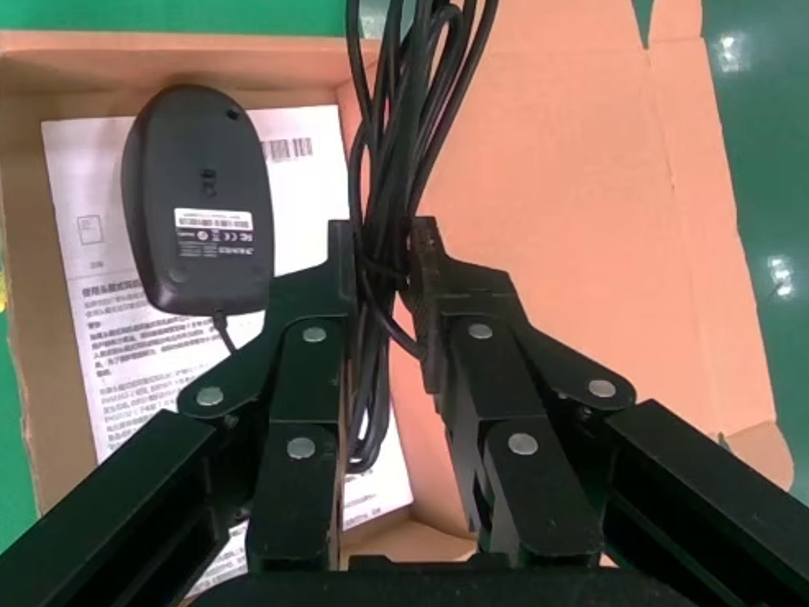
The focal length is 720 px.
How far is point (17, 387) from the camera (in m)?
0.276
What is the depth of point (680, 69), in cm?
46.6
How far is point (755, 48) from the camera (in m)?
0.529
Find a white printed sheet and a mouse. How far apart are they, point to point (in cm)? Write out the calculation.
White printed sheet: at (107, 327), depth ≈ 29.2 cm
Mouse: at (199, 199), depth ≈ 28.1 cm
Gap in the image plane ≈ 6.5 cm
Depth gap = 29.2 - 28.1 = 1.1 cm
Distance = √(gap in the image plane² + depth gap²) = √(6.5² + 1.1²) = 6.6 cm
